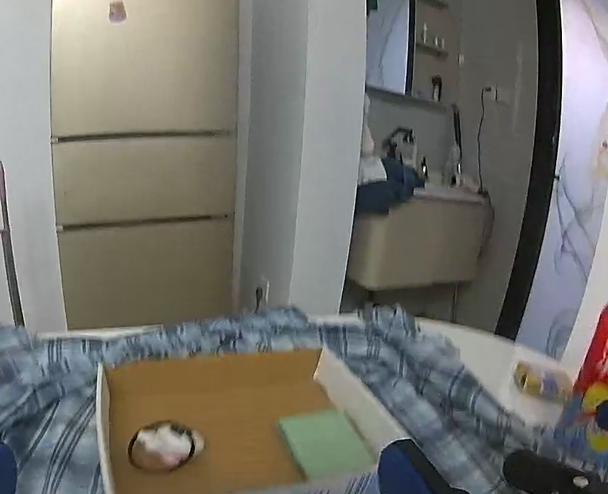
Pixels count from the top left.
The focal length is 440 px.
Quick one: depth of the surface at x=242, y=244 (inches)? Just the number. 75
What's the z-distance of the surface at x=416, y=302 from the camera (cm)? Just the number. 252
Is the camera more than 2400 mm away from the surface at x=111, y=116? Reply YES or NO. NO
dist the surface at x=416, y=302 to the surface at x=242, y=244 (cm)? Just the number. 117
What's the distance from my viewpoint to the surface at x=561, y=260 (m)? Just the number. 1.82
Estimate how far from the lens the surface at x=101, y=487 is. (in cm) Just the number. 27
